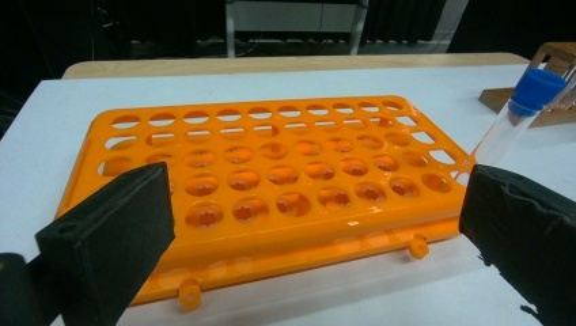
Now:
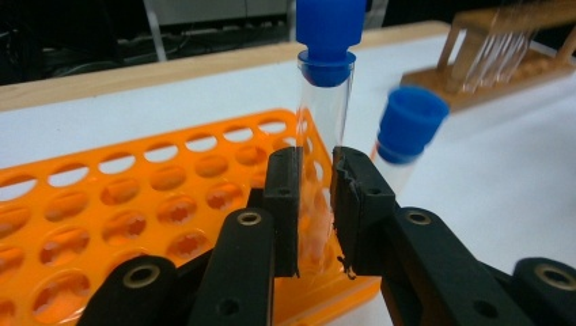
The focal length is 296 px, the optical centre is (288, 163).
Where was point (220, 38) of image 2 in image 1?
[283, 49]
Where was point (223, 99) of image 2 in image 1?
[330, 90]
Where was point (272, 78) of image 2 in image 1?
[367, 79]
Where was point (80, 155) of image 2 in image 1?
[263, 103]
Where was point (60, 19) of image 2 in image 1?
[152, 17]
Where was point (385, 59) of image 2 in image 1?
[464, 77]
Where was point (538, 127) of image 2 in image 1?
out of view
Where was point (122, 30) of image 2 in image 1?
[199, 32]
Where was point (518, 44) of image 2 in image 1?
out of view
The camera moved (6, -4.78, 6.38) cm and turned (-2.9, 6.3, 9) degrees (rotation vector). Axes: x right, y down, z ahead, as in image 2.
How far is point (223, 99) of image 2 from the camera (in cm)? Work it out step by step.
Same point in image 1: (330, 90)
Lens distortion: small
With the camera's turn undone = (330, 90) rotated by (2.9, -6.3, -9) degrees = (285, 71)
Disparity in x = 285 - 223 = 62 px
Pixels from centre = 285 - 288 = -3 px
Depth = (focal length · move right - pixels from centre · move ahead) / disparity = (296 · 6 - (-3) · 6.38) / 62 = (1776 - (-19.14)) / 62 = 1795.14 / 62 = 29.0 cm
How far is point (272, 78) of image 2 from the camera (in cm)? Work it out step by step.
Same point in image 1: (367, 79)
Lens distortion: small
With the camera's turn undone = (367, 79) rotated by (2.9, -6.3, -9) degrees = (319, 56)
Disparity in x = 319 - 272 = 47 px
Pixels from centre = 319 - 288 = 31 px
Depth = (focal length · move right - pixels from centre · move ahead) / disparity = (296 · 6 - 31 · 6.38) / 47 = (1776 - 197.78) / 47 = 1578.22 / 47 = 33.6 cm
